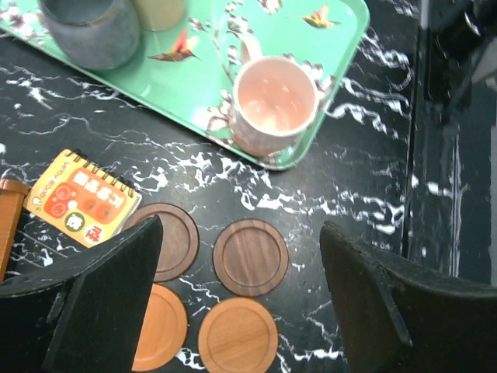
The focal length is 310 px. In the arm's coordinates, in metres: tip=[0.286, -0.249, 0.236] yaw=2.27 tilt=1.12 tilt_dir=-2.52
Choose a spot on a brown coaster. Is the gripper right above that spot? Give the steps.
Brown coaster: at (238, 332)
Spot straight below the gripper: (214, 247)
Offset right in the image: about 0.030 m
Offset up in the image: about -0.092 m
Image right, in the arm's axes = (cos(yaw), sin(yaw)) = (cos(2.27), sin(2.27)) = (-0.644, 0.765)
Image up, in the arm's axes = (-sin(yaw), cos(yaw)) = (-0.765, -0.644)
Move = offset right * image right + offset up * image up = 0.030 * (-0.644, 0.765) + (-0.092) * (-0.765, -0.644) = (0.051, 0.082) m
Goal = tip + move = (0.286, -0.249) + (0.051, 0.082) = (0.337, -0.167) m
Distance to move = sqrt(0.051^2 + 0.082^2) = 0.097 m
Lined up (within 0.02 m)? 0.097 >= 0.02, so no
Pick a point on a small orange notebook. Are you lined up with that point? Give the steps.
Small orange notebook: at (76, 197)
Spot straight below the gripper: (214, 247)
Offset right in the image: about -0.156 m
Offset up in the image: about 0.053 m
Image right, in the arm's axes = (cos(yaw), sin(yaw)) = (cos(2.27), sin(2.27)) = (-0.644, 0.765)
Image up, in the arm's axes = (-sin(yaw), cos(yaw)) = (-0.765, -0.644)
Move = offset right * image right + offset up * image up = -0.156 * (-0.644, 0.765) + 0.053 * (-0.765, -0.644) = (0.060, -0.153) m
Goal = tip + move = (0.286, -0.249) + (0.060, -0.153) = (0.346, -0.402) m
Distance to move = sqrt(0.060^2 + (-0.153)^2) = 0.164 m
Lined up (within 0.02 m)? 0.164 >= 0.02, so no
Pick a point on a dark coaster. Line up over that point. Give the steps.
Dark coaster: at (251, 252)
Spot straight below the gripper: (214, 247)
Offset right in the image: about 0.044 m
Offset up in the image: about -0.004 m
Image right, in the arm's axes = (cos(yaw), sin(yaw)) = (cos(2.27), sin(2.27)) = (-0.644, 0.765)
Image up, in the arm's axes = (-sin(yaw), cos(yaw)) = (-0.765, -0.644)
Move = offset right * image right + offset up * image up = 0.044 * (-0.644, 0.765) + (-0.004) * (-0.765, -0.644) = (-0.025, 0.036) m
Goal = tip + move = (0.286, -0.249) + (-0.025, 0.036) = (0.261, -0.213) m
Distance to move = sqrt((-0.025)^2 + 0.036^2) = 0.044 m
Lined up before moving (within 0.02 m)? 0.044 >= 0.02, so no
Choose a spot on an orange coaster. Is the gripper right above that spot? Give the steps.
Orange coaster: at (163, 334)
Spot straight below the gripper: (214, 247)
Offset right in the image: about -0.052 m
Offset up in the image: about -0.093 m
Image right, in the arm's axes = (cos(yaw), sin(yaw)) = (cos(2.27), sin(2.27)) = (-0.644, 0.765)
Image up, in the arm's axes = (-sin(yaw), cos(yaw)) = (-0.765, -0.644)
Move = offset right * image right + offset up * image up = -0.052 * (-0.644, 0.765) + (-0.093) * (-0.765, -0.644) = (0.105, 0.020) m
Goal = tip + move = (0.286, -0.249) + (0.105, 0.020) = (0.391, -0.229) m
Distance to move = sqrt(0.105^2 + 0.020^2) = 0.107 m
Lined up (within 0.02 m)? 0.107 >= 0.02, so no
